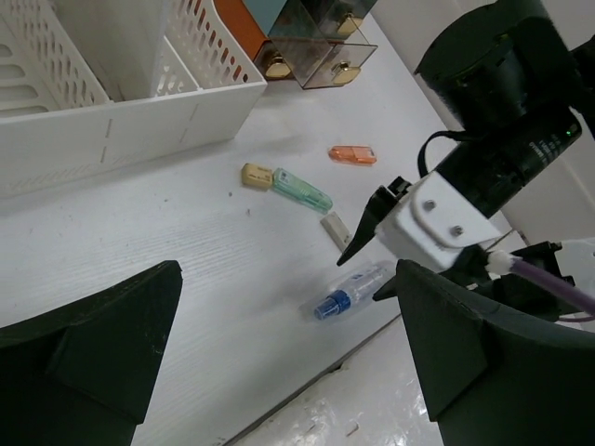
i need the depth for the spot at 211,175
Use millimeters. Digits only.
394

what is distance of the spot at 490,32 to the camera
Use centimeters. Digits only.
20.2

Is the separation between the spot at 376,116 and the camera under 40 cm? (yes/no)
No

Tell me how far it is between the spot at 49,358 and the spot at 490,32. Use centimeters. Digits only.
24.6

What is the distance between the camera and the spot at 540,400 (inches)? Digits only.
2.4

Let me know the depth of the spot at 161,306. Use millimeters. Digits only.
131

